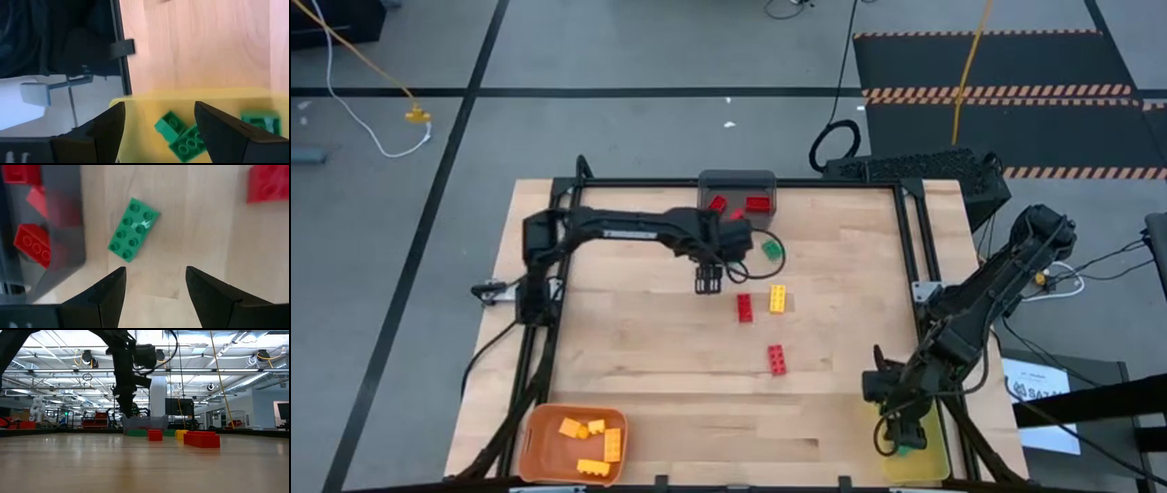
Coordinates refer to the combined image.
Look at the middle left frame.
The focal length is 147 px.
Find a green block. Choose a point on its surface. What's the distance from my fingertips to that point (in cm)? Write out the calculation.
Where the fingertips would meet: at (159, 273), depth ~ 11.0 cm
Green block: at (134, 229), depth ~ 14.8 cm
Forward = object depth - fingertip depth = 14.8 - 11.0 = 3.8 cm
Right of the fingertips ~ -2.2 cm
Down from the fingertips ~ -3.7 cm
Total distance = sqrt(forward**2 + right**2 + down**2) = sqrt(3.8**2 + (-2.2)**2 + (-3.7)**2) = 5.7 cm
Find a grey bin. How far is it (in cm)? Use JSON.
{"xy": [58, 233], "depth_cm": 14.5}
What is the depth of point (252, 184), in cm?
12.6
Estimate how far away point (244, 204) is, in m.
0.135
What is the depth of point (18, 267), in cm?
20.3
